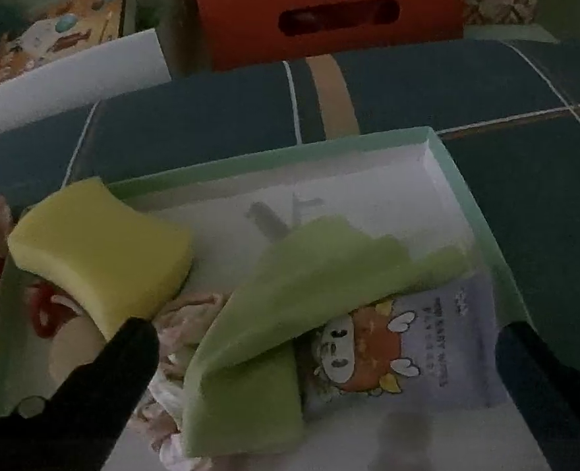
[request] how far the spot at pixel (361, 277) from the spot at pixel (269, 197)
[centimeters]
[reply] About 10 centimeters, straight-line.
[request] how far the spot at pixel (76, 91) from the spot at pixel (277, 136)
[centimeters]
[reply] About 27 centimeters, straight-line.
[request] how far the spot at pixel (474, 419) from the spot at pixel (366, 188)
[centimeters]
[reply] About 16 centimeters, straight-line.
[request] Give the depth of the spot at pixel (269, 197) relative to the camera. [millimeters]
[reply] 265 millimeters, roughly.
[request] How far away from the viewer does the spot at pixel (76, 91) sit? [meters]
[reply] It's roughly 0.40 meters from the lens.
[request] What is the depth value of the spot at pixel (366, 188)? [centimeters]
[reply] The camera is 26 centimeters from the spot at pixel (366, 188).
